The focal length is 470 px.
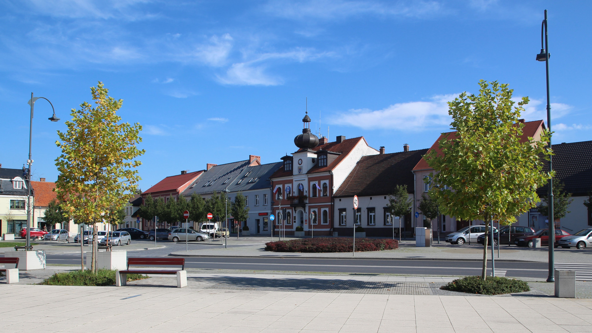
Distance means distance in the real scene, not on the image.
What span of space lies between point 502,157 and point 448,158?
1.31 m

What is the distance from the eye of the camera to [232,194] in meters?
67.5

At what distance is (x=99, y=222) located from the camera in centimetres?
1532

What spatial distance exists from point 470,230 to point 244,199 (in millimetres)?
25546

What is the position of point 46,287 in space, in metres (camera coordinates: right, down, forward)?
(-7.08, 3.43, 13.25)

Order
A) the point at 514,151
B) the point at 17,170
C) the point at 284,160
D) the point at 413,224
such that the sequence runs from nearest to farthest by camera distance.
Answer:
the point at 514,151
the point at 413,224
the point at 284,160
the point at 17,170

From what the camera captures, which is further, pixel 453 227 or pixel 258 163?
pixel 258 163

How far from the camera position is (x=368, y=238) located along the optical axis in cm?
3095

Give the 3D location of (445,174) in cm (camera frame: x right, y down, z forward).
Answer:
(401, 21, 1251)

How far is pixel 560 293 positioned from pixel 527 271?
705cm

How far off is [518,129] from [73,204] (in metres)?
12.9

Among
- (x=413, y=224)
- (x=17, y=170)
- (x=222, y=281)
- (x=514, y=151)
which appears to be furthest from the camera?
(x=17, y=170)

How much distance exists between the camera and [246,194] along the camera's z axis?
218 feet

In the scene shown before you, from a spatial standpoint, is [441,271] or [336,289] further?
[441,271]

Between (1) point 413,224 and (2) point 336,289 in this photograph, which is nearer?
(2) point 336,289

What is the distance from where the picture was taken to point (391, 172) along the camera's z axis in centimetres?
5166

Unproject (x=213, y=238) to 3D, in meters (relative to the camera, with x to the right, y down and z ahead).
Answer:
(-8.46, 7.44, 48.03)

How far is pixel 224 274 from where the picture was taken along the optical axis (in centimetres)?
1645

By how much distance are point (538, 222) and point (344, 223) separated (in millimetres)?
20335

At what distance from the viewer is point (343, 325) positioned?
800 centimetres

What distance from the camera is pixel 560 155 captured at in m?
43.1

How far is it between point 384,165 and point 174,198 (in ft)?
130

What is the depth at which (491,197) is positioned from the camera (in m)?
11.5
